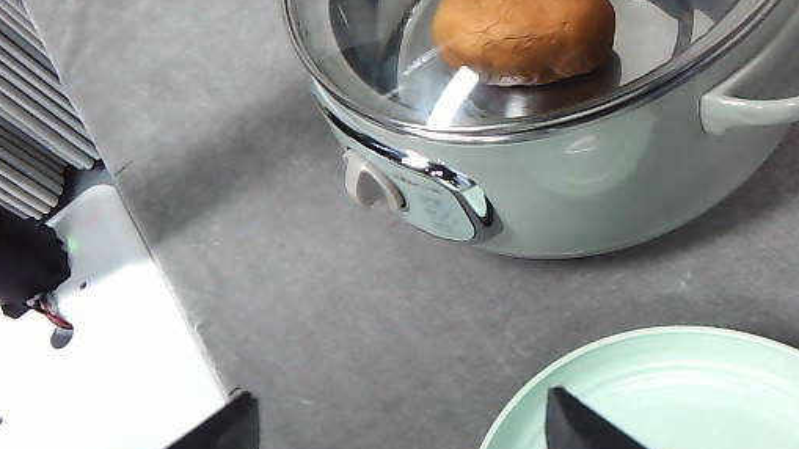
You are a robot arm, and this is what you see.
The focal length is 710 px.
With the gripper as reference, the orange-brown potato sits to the right.
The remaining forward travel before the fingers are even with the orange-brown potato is 254 millimeters.
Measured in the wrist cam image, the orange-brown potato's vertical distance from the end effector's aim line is 49 millimeters up.
